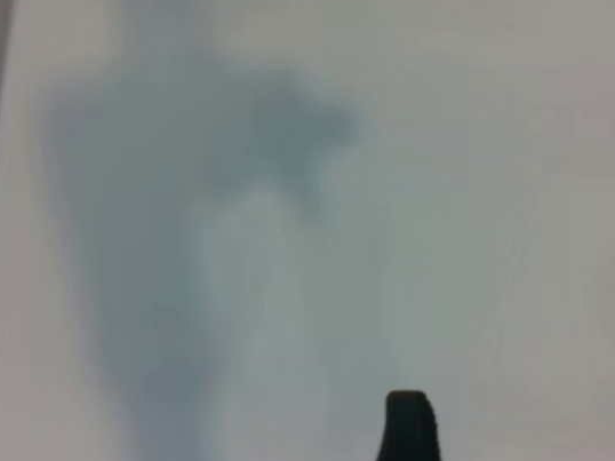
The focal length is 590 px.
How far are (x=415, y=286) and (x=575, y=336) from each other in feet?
0.374

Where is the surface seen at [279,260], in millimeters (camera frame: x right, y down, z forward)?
(-19, 21, 410)

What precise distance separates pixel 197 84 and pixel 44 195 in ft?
0.448

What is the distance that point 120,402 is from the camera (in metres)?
0.412

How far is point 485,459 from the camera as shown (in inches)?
15.64

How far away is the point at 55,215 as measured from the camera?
43.2 cm

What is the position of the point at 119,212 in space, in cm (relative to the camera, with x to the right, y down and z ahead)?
(-13.3, -1.3, 42.5)

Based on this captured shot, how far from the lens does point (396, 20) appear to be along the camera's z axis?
1.468 ft

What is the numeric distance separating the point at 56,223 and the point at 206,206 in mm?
110

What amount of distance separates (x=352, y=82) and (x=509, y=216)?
150mm

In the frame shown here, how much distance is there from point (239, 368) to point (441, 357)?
139 millimetres

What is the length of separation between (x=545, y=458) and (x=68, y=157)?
1.300ft

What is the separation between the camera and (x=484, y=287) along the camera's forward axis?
1.324ft

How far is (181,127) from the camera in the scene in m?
0.436

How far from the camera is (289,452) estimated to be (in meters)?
0.404

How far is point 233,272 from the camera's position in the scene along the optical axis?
411mm

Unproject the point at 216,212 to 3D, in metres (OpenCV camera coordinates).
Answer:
(-0.063, -0.013, 0.416)

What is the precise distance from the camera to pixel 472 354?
40.1cm
